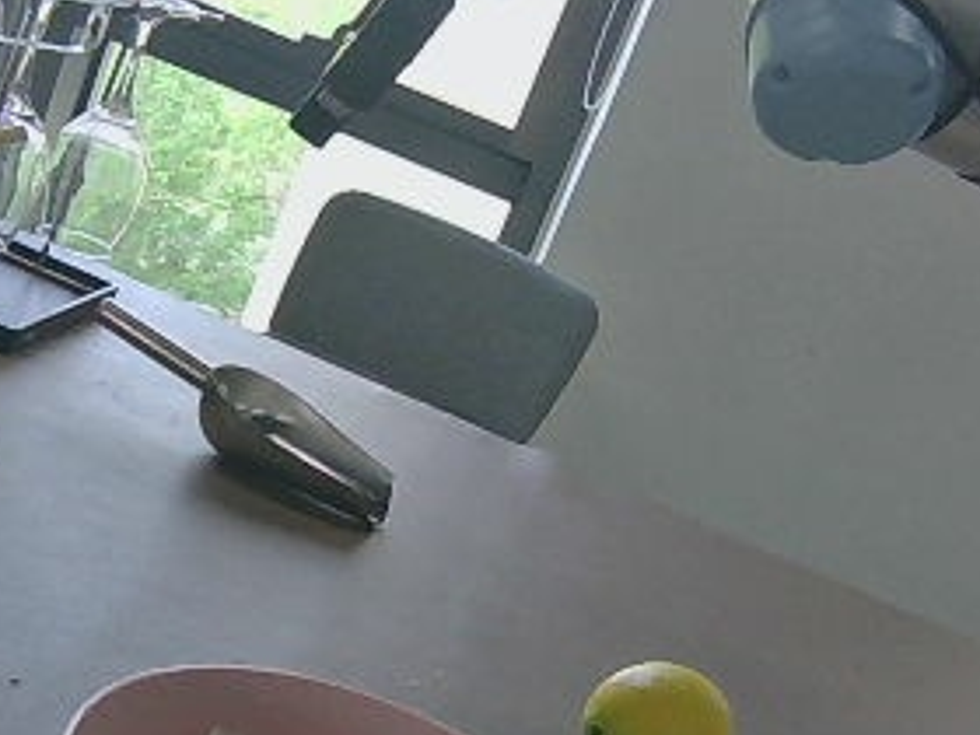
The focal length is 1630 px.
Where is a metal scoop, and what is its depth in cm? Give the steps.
Position in the image: (264, 428)
Edges: (103, 301), (379, 522)
Size in the image = √((379 - 103)² + (522 - 301)²) = 354 px
Real size ≈ 24.0 cm
Distance = focal length · real size / size in the image = 1630 · 24.0 / 354 = 110.5 cm
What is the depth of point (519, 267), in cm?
225.9
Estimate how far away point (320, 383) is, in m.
1.320
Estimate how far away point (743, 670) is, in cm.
107.5
